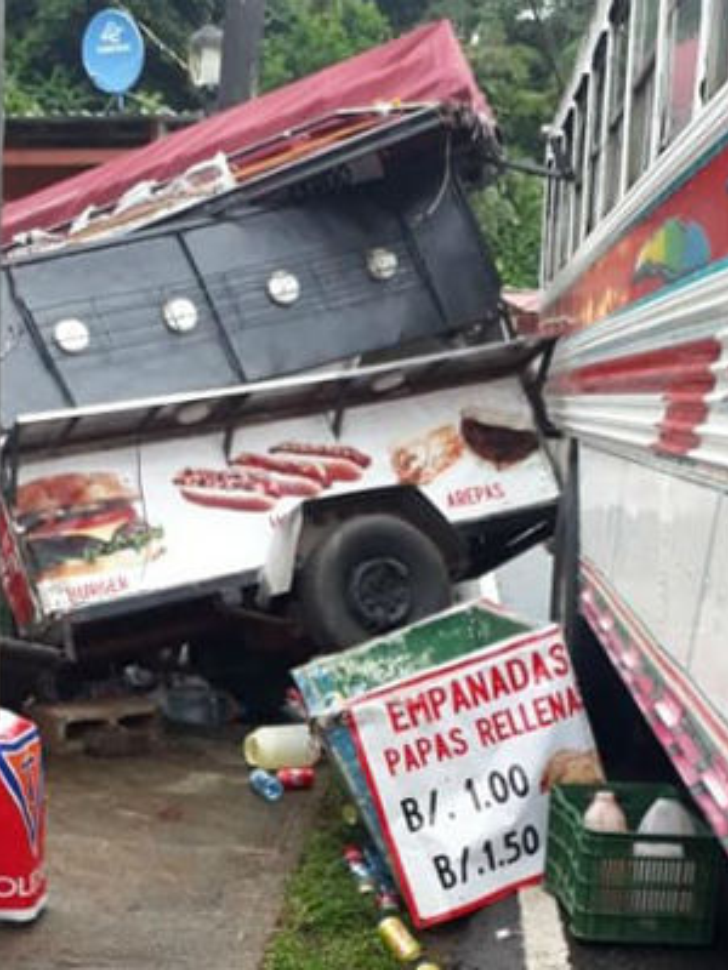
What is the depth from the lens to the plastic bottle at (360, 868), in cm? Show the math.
Edges: (348, 846), (372, 894)
Real size across the line of sight ~ 18.2 cm
Size in pixels = sqrt((372 - 348)**2 + (894 - 846)**2) = 54 px
Focal length ~ 1560 px
Distance from the camera = focal length * real size / size in pixels = 1560 * 18.2 / 54 = 525.8 cm
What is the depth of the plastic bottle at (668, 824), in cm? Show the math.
Edges: (637, 828), (696, 828)
Real size across the line of sight ~ 17.7 cm
Size in pixels = 696 - 637 = 59 px
Distance from the camera = focal length * real size / size in pixels = 1560 * 17.7 / 59 = 468.0 cm
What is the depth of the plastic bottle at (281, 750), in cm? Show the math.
Edges: (242, 749), (320, 745)
Real size across the line of sight ~ 33.1 cm
Size in pixels = sqrt((320 - 242)**2 + (749 - 745)**2) = 78 px
Distance from the camera = focal length * real size / size in pixels = 1560 * 33.1 / 78 = 662.0 cm
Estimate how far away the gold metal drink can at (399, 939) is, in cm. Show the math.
Edges: (383, 917), (415, 961)
Real size across the line of sight ~ 16.3 cm
Size in pixels = sqrt((415 - 383)**2 + (961 - 917)**2) = 54 px
Distance from the camera = focal length * real size / size in pixels = 1560 * 16.3 / 54 = 470.9 cm
